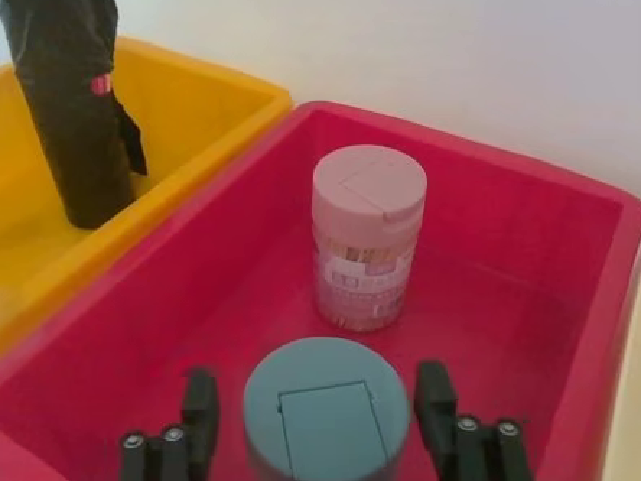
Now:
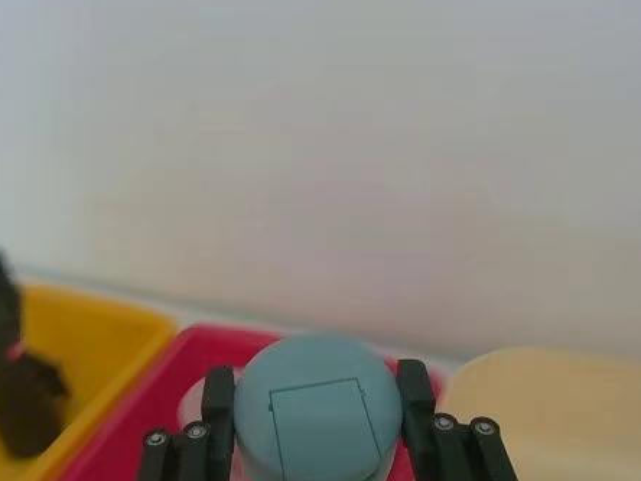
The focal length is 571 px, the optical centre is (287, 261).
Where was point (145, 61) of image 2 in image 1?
out of view
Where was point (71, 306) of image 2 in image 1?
[158, 65]
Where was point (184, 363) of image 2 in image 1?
[296, 144]
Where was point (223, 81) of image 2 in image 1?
out of view
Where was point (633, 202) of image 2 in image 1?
out of view
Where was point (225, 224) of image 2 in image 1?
out of view
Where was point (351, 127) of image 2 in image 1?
out of view
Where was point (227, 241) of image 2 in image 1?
[353, 23]
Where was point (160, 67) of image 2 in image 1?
out of view
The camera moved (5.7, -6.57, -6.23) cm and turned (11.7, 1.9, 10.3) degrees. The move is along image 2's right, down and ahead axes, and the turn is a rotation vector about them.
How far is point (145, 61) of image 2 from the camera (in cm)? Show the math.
Match in image 1: out of view, so can't triangulate
Estimated depth ~ 38.2 cm
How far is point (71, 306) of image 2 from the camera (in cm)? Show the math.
Match in image 1: (158, 65)
Lens distortion: small
Without the rotation = (158, 65) rotated by (-11.7, -1.9, -10.3) degrees = (122, 213)
Disparity in y = 213 - 306 = -93 px
Pixels from centre = 213 - 261 = -48 px
Depth = (focal length * move down - pixels from centre * move ahead) / disparity = (571 * (-6.57) - (-48) * (-6.23)) / (-93) = (-3751.47 - 299.04) / (-93) = -4050.51 / (-93) = 43.6 cm
